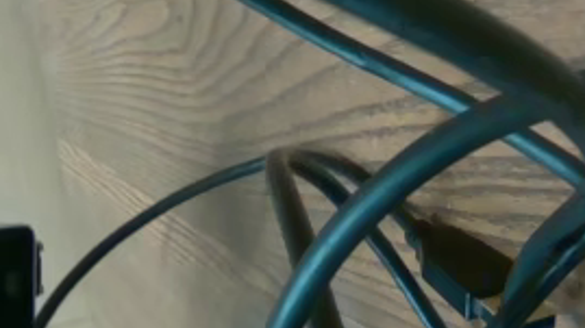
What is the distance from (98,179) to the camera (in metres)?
0.60

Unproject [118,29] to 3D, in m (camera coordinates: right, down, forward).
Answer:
(-0.108, -0.084, 0.433)

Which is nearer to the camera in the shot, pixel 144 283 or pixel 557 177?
pixel 557 177

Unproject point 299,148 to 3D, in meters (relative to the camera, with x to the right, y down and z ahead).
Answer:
(0.002, -0.005, 0.252)

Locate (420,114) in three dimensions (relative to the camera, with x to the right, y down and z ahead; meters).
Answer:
(0.034, -0.013, 0.188)

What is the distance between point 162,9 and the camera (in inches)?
13.93

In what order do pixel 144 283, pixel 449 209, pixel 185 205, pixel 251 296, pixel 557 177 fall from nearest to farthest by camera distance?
pixel 557 177 < pixel 449 209 < pixel 251 296 < pixel 185 205 < pixel 144 283

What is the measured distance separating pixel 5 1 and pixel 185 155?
1.584 ft

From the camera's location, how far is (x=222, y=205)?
1.108 ft

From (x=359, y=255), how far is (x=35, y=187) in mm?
637

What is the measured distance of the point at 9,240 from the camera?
0.831 ft

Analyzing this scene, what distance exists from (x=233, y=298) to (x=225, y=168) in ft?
0.26

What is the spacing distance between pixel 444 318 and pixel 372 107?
0.06 m

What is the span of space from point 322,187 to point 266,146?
5.3 centimetres

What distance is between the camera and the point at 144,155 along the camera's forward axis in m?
0.45

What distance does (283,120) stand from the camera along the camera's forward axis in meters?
0.26

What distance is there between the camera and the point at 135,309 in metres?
0.58

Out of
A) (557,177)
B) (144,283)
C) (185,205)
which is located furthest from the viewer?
(144,283)

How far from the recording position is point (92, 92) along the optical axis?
0.55 metres

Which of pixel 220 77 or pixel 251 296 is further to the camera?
pixel 251 296

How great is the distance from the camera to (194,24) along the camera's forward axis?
1.045ft

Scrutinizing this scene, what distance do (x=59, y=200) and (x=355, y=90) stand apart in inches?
25.94

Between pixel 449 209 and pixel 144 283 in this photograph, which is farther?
pixel 144 283
